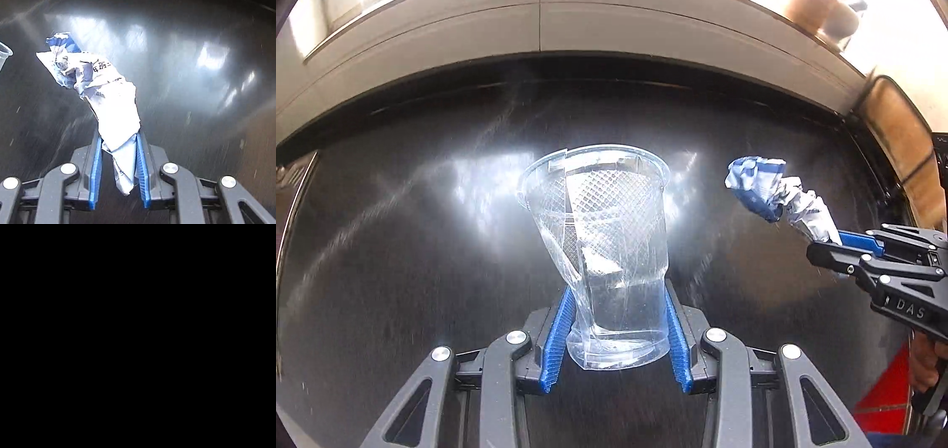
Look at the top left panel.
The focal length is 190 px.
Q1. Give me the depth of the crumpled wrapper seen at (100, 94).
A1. Around 114 millimeters.

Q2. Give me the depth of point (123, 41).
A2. Around 236 millimeters.

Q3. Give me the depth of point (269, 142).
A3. Around 182 millimeters.

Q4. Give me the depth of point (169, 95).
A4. Around 209 millimeters.

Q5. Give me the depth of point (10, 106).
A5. Around 222 millimeters.

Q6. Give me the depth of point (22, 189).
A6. Around 63 millimeters.

